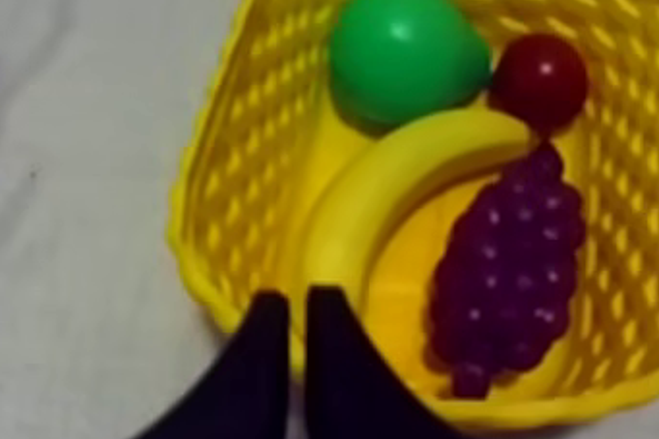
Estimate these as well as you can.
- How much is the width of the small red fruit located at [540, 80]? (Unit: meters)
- 0.044m
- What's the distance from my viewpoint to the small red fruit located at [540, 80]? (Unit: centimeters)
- 33.1cm
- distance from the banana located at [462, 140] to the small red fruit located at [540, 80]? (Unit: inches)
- 1.9in
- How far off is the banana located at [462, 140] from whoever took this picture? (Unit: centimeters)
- 32.2cm
